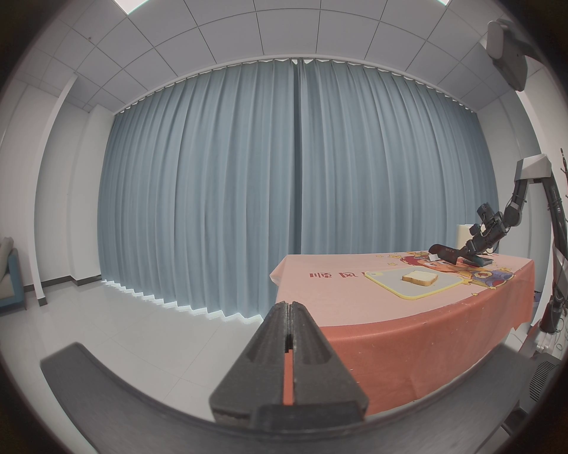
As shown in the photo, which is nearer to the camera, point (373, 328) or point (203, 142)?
point (373, 328)

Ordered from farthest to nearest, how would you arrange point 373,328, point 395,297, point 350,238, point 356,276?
point 350,238
point 356,276
point 395,297
point 373,328

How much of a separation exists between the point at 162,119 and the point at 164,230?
1.361 meters

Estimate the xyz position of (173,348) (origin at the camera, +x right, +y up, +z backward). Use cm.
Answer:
(-82.0, -90.1, -78.8)

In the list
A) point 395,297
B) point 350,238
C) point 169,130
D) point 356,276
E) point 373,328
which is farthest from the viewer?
point 169,130

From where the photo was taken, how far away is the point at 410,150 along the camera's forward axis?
117.6 cm

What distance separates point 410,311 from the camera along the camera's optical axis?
0.651 feet

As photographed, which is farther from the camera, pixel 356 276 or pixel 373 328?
pixel 356 276

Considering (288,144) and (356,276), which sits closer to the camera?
(356,276)

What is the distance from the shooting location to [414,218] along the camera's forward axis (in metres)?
1.216

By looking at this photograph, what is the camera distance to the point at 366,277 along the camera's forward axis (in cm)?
39.4

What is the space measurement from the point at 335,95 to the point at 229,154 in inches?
47.62

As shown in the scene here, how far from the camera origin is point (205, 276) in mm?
1291

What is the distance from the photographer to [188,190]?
1.296m

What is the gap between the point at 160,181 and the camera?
1316 millimetres

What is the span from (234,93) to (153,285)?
7.455ft

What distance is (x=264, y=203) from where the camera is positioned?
4.063 ft

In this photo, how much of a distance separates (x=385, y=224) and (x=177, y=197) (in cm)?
193.8

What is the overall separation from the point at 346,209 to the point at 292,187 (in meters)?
0.486

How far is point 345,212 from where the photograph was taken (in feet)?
4.081

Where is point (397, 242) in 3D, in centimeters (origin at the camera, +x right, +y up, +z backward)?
(102.7, -14.6, -120.7)

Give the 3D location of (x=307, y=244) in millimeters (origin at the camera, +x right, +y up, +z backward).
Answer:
(184, -142, -1215)

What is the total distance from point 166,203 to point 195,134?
0.754 meters
